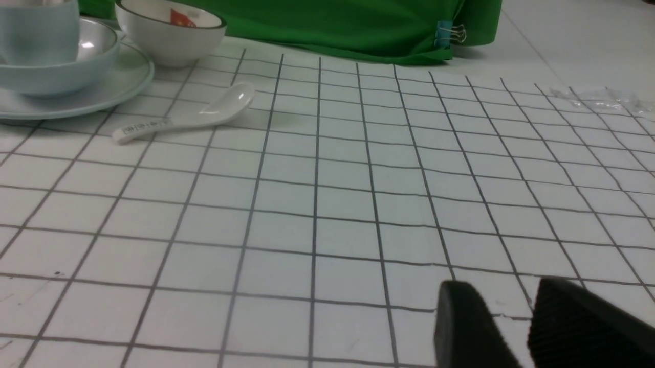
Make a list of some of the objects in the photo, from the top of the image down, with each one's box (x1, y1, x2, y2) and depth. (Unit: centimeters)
- white bowl: [115, 0, 227, 67]; 47.9 cm
- green cloth: [79, 0, 501, 65]; 62.5 cm
- light blue cup: [0, 0, 80, 66]; 39.1 cm
- light blue bowl: [0, 18, 120, 98]; 47.2 cm
- metal binder clip: [434, 21, 467, 48]; 62.9 cm
- white plate: [0, 43, 155, 120]; 47.5 cm
- white spoon: [112, 82, 255, 144]; 44.1 cm
- clear plastic wrapper: [551, 88, 655, 114]; 61.4 cm

